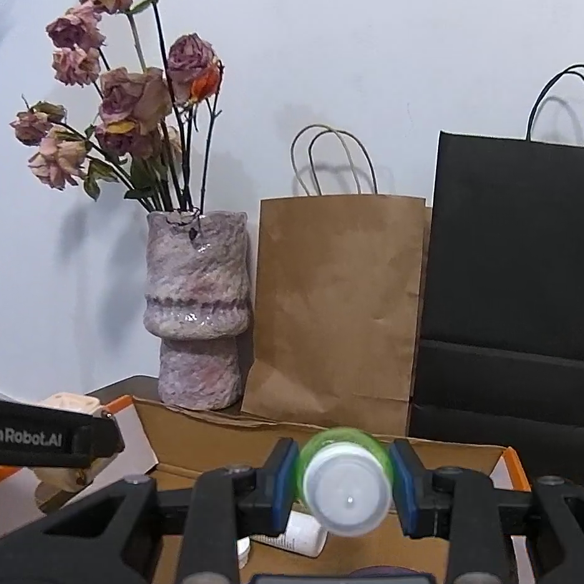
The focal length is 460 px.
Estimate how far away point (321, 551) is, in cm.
30.3
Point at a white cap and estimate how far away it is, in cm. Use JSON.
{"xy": [347, 487], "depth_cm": 12.8}
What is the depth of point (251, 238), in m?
0.597
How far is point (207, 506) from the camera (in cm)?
8.1
